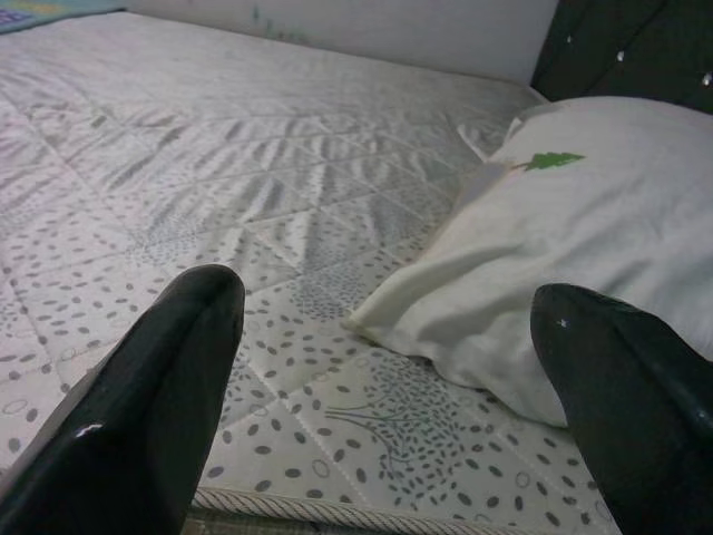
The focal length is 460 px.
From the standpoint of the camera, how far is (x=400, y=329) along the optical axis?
13.11 inches

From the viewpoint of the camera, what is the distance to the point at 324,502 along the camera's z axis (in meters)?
0.243

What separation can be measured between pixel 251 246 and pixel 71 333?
0.546 feet

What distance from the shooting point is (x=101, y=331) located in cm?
31.2

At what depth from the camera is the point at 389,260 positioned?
45.3 cm

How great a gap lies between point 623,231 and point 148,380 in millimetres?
301

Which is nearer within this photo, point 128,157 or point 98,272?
point 98,272

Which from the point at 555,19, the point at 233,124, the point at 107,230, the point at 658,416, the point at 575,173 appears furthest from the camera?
the point at 555,19

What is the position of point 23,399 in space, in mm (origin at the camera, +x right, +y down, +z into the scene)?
(-195, 77, 261)

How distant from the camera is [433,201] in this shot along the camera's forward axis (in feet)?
1.943

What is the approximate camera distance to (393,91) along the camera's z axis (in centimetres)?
103.9

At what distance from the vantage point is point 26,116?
0.588 metres

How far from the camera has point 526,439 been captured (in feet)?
0.993

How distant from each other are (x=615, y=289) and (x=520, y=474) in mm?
127

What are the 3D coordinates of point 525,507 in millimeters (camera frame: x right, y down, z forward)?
(94, 139, 263)

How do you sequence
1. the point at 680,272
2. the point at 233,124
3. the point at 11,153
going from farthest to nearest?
the point at 233,124 → the point at 11,153 → the point at 680,272

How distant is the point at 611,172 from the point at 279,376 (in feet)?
0.924

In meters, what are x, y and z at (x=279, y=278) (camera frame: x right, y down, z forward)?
(-0.073, 0.010, 0.397)

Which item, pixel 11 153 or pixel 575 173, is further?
pixel 11 153

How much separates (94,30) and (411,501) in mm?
1204

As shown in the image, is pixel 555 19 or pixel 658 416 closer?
pixel 658 416

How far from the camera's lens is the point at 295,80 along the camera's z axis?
0.963 metres

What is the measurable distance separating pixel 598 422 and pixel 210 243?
39.1 cm
